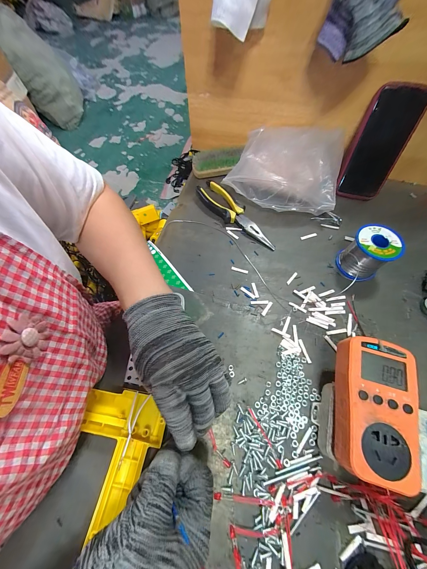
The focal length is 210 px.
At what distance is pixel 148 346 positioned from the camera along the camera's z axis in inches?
7.32

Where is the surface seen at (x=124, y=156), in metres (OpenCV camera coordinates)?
(-0.772, -1.108, 1.833)

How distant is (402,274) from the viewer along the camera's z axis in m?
0.357

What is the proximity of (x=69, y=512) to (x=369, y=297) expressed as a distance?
47.5 centimetres

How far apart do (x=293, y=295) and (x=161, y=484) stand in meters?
0.280

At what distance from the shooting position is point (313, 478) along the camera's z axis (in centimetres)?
23.5

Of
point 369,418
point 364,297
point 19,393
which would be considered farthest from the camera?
point 364,297

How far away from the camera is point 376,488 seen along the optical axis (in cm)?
23.0

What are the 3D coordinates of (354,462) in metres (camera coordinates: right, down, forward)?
(0.126, 0.159, 0.189)

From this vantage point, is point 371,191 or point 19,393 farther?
point 371,191

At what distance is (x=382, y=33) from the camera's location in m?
0.275

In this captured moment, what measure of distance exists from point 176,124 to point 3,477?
8.426ft

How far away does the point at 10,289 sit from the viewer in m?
0.163

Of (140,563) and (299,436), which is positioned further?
(299,436)

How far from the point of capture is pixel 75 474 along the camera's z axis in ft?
0.785

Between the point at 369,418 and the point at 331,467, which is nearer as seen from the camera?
the point at 369,418

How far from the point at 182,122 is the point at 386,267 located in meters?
2.392

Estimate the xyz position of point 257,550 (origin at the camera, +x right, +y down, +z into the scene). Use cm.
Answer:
(4.4, 26.6, 21.1)

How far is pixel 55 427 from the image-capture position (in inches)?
7.26

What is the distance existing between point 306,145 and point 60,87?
7.753 ft

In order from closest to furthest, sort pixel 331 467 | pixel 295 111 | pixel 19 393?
pixel 19 393
pixel 331 467
pixel 295 111

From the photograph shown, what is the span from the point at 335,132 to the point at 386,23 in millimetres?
142

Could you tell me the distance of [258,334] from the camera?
0.312m
